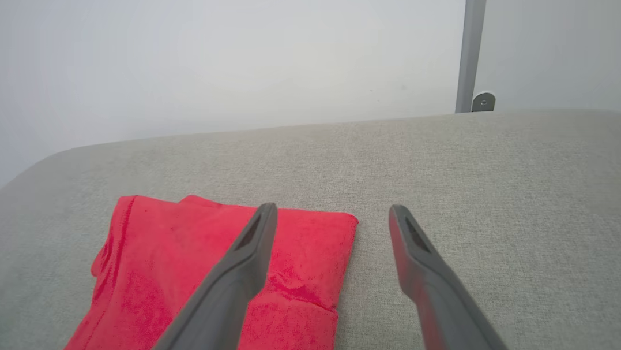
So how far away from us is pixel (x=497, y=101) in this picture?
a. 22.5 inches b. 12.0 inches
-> a
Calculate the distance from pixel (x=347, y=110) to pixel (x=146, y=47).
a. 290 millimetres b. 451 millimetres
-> b
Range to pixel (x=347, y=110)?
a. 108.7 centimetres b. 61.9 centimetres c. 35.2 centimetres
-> b
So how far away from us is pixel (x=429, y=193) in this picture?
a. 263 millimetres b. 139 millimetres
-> a
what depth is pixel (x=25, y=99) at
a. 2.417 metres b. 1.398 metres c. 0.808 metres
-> c
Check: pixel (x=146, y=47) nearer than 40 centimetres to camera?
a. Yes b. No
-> b
